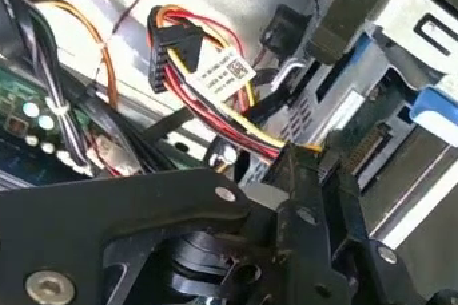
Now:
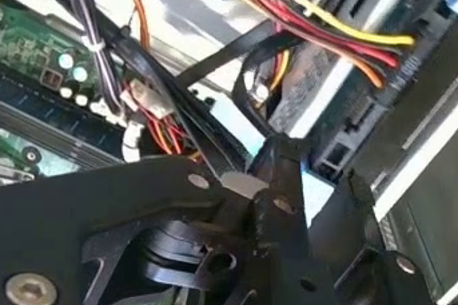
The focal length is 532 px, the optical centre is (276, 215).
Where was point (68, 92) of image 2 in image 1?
[34, 141]
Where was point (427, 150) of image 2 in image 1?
[390, 241]
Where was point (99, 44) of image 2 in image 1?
[63, 107]
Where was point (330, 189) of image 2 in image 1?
hidden
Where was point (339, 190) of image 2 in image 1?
hidden
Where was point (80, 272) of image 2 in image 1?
on the gripper
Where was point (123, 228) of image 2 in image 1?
on the gripper
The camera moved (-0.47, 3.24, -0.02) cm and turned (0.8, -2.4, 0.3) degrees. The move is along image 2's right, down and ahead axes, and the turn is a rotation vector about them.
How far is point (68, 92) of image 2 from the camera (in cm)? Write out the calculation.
Match in image 1: (34, 141)
Lens distortion: small
With the camera's turn undone = (34, 141) rotated by (-0.8, 2.4, -0.3) degrees = (60, 151)
Parallax in y = 151 − 92 = 59 px
Pixels from centre = 151 − 215 = -64 px
Depth = (focal length × move down − pixels from centre × move ahead) ÷ parallax = (532 × 3.24 − (-64) × (-0.02)) ÷ 59 = (1723.68 − 1.28) ÷ 59 = 1722.4 ÷ 59 = 29.2 cm
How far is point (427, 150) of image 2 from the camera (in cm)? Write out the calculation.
Match in image 1: (390, 241)
Lens distortion: small
With the camera's turn undone = (390, 241) rotated by (-0.8, 2.4, -0.3) degrees = (414, 248)
Parallax in y = 248 − 150 = 98 px
Pixels from centre = 248 − 215 = 33 px
Depth = (focal length × move down − pixels from centre × move ahead) ÷ parallax = (532 × 3.24 − 33 × (-0.02)) ÷ 98 = (1723.68 − (-0.66)) ÷ 98 = 1724.34 ÷ 98 = 17.6 cm
